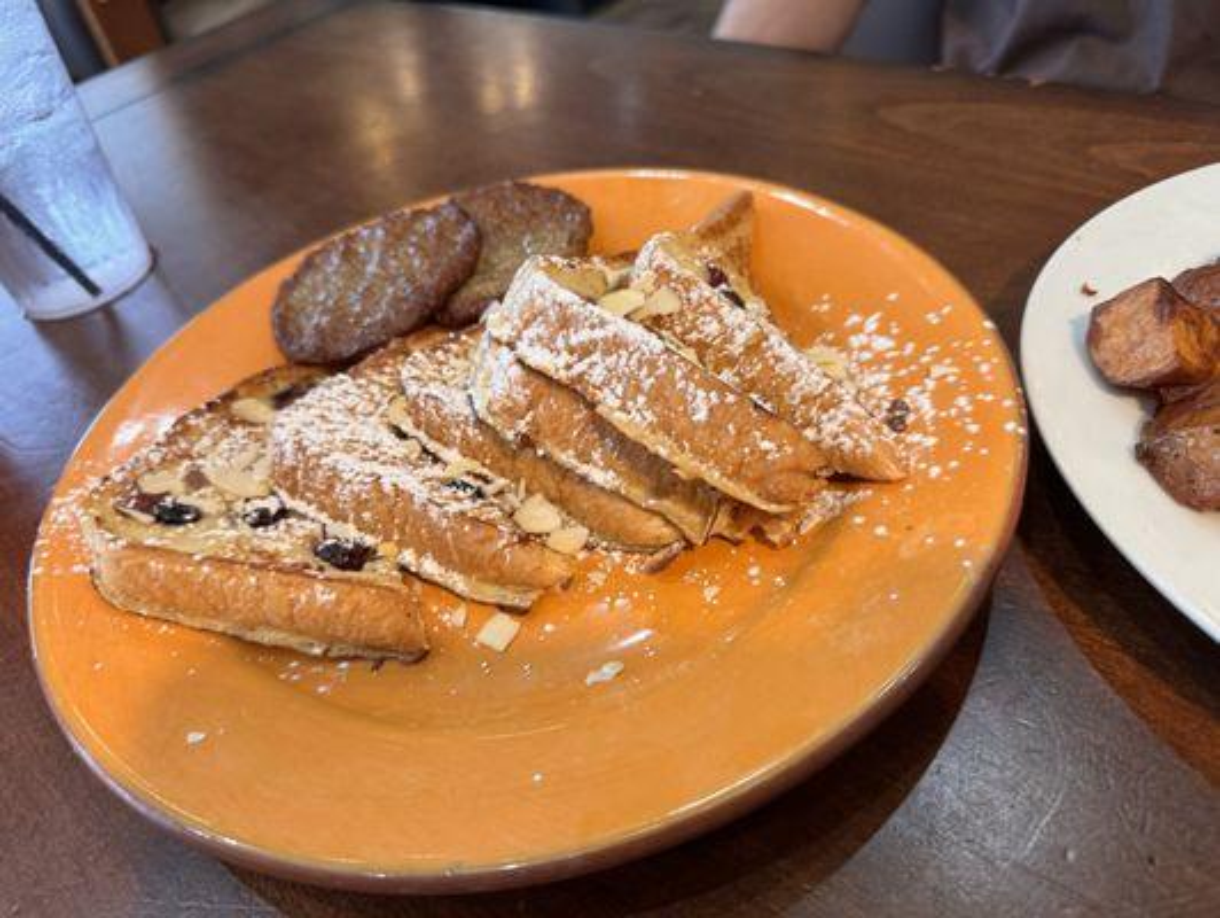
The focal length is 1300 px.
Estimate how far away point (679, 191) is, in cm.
50.0
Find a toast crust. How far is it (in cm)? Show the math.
Location: (237, 551)
Endpoints: (118, 469), (416, 657)
Apparent size = sqrt((416 - 118)^2 + (657 - 469)^2) = 352 px
Actual size: about 10.3 cm
Distance = focal length * actual size / apparent size = 1300 * 10.3 / 352 = 38.0 cm
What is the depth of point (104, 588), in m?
0.385
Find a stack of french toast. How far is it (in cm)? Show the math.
Location: (485, 432)
Endpoints: (85, 528), (842, 363)
Apparent size = sqrt((842 - 85)^2 + (528 - 363)^2) = 775 px
Actual size: about 23.7 cm
Distance = focal length * actual size / apparent size = 1300 * 23.7 / 775 = 39.8 cm
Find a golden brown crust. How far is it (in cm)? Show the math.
Location: (657, 393)
Endpoints: (505, 297), (815, 492)
Apparent size = sqrt((815 - 505)^2 + (492 - 297)^2) = 366 px
Actual size: about 10.6 cm
Distance = focal length * actual size / apparent size = 1300 * 10.6 / 366 = 37.7 cm
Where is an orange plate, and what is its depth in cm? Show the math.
Location: (533, 708)
Endpoints: (106, 783), (1021, 446)
Apparent size = sqrt((1021 - 106)^2 + (783 - 446)^2) = 975 px
Actual size: about 26.1 cm
Distance = focal length * actual size / apparent size = 1300 * 26.1 / 975 = 34.8 cm
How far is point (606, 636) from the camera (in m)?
0.372
